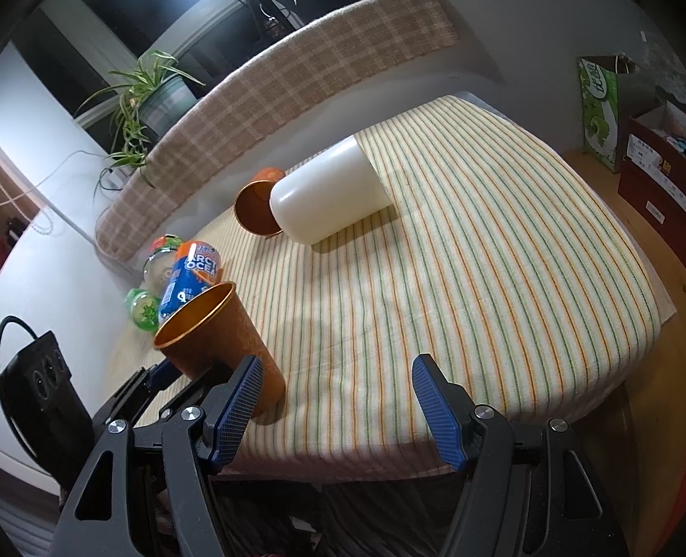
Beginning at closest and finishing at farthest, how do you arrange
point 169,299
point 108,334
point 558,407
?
point 558,407 → point 169,299 → point 108,334

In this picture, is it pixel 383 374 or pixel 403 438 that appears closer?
pixel 403 438

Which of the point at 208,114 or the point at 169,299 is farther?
the point at 208,114

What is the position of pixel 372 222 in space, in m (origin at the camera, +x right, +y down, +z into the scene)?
(0.027, -0.051, 0.246)

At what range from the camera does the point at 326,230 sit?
0.787 feet

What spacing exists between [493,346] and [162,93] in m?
0.694

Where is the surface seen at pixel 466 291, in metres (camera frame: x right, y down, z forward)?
(0.080, 0.008, 0.165)

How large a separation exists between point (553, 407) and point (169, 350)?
0.733 feet

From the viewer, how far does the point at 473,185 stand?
0.686ft

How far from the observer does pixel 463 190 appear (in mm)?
212

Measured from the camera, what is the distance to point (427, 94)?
0.369 metres

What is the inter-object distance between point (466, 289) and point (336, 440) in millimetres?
128

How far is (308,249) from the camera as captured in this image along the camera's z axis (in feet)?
0.890

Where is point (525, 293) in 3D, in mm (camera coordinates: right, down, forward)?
(113, 8, 142)

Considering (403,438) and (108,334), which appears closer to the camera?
(403,438)

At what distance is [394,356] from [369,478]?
0.378ft

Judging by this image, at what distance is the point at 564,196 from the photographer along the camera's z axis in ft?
0.508

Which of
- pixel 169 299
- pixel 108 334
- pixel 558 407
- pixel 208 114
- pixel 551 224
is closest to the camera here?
pixel 558 407

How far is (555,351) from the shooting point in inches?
4.53

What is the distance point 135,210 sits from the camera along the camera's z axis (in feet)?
1.552

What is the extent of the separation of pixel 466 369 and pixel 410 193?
167 mm

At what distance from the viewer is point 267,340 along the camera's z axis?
0.755 ft

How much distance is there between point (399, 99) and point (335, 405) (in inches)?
17.55
